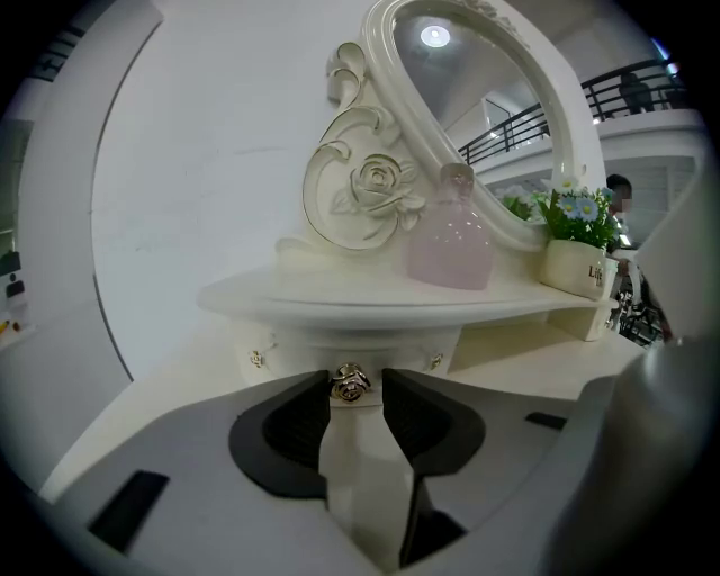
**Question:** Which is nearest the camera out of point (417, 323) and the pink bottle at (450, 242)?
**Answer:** That's point (417, 323).

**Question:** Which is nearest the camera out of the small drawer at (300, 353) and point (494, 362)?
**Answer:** That's the small drawer at (300, 353).

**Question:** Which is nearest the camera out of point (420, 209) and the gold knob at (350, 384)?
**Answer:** That's the gold knob at (350, 384).

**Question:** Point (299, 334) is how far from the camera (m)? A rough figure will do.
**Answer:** 0.09 metres or so.

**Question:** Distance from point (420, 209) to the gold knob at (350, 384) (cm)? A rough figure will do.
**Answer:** That's roughly 20 centimetres.

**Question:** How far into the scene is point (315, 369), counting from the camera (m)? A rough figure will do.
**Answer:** 0.10 metres from the camera.

